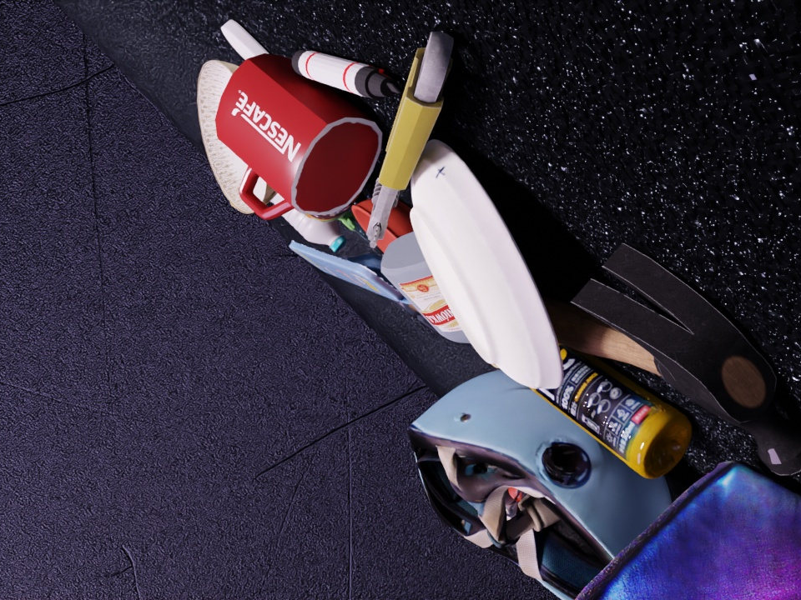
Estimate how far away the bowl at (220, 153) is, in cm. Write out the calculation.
Opposite edges: (208, 60), (252, 214)
True span ≈ 15.3 cm
Span in the image = √((252 − 208)² + (214 − 60)²) = 160 px
Focal length ≈ 770 px
Distance = focal length × true span / span in the image = 770 × 15.3 / 160 = 73.6 cm
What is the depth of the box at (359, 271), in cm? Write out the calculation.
Opposite edges: (289, 246), (401, 294)
True span ≈ 13.9 cm
Span in the image = √((401 − 289)² + (294 − 246)²) = 122 px
Distance = focal length × true span / span in the image = 770 × 13.9 / 122 = 87.7 cm
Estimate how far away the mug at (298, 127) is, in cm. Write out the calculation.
Opposite edges: (229, 79), (365, 185)
True span ≈ 13.2 cm
Span in the image = √((365 − 229)² + (185 − 79)²) = 172 px
Distance = focal length × true span / span in the image = 770 × 13.2 / 172 = 59.1 cm
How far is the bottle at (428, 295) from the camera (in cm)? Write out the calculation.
Opposite edges: (406, 234), (462, 343)
True span ≈ 10.9 cm
Span in the image = √((462 − 406)² + (343 − 234)²) = 123 px
Distance = focal length × true span / span in the image = 770 × 10.9 / 123 = 68.2 cm
